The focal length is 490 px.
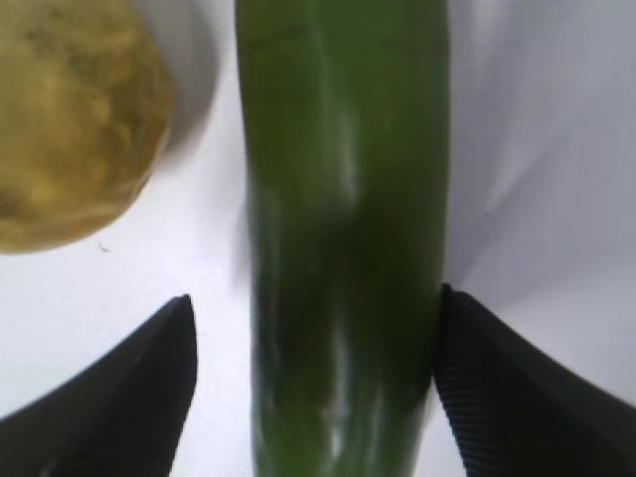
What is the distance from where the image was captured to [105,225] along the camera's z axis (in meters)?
0.112

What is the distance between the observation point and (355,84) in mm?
83

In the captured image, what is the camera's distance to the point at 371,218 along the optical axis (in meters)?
0.088

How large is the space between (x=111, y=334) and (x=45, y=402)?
0.307ft

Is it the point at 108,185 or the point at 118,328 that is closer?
the point at 108,185

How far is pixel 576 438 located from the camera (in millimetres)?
63

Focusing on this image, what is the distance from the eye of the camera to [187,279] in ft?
0.483

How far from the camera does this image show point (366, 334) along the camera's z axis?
0.307 ft

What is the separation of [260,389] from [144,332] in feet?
0.102

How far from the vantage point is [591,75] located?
0.348 ft

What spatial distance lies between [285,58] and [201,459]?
14.4cm

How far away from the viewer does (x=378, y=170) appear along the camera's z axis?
8.6 cm

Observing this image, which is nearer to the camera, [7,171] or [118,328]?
[7,171]

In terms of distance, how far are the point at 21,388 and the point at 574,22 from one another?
207 mm

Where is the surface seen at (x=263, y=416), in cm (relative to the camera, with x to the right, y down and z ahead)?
(-1.3, 4.4, 11.1)

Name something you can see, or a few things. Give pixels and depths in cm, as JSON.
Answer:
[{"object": "pear", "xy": [70, 119], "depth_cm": 8.9}, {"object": "cucumber", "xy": [343, 199], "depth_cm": 8.7}]

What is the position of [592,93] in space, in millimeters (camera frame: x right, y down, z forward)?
(59, -28, 107)
